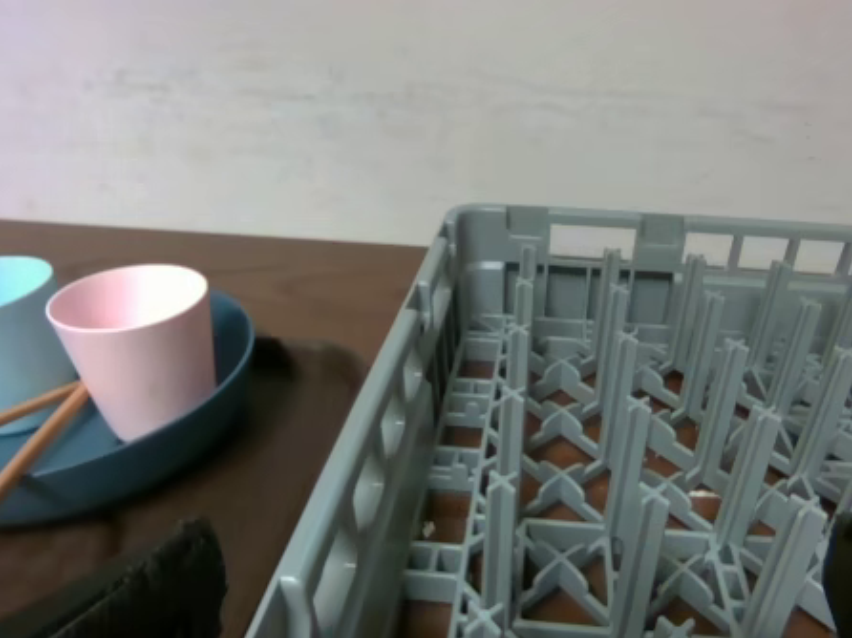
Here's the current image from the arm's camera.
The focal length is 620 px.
**How much farther forward along the gripper's axis is the pink cup than the fingertips? Reply in plain English.**
195mm along the approach axis.

**Left of the end effector or right of it, where's the pink cup? Reply in plain English.**
My answer: left.

